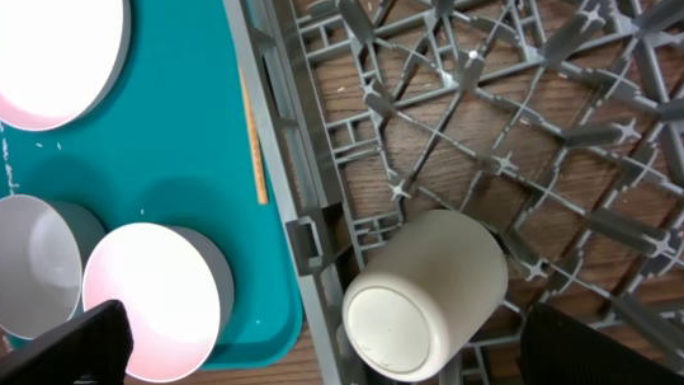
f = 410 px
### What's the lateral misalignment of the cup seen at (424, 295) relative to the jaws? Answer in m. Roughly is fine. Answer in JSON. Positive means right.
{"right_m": 0.04}

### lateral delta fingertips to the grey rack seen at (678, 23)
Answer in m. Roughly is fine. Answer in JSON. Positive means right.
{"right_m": 0.21}

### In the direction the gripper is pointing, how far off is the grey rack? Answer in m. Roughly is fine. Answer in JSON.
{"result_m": 0.18}

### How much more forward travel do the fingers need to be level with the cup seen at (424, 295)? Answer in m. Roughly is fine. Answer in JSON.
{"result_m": 0.07}

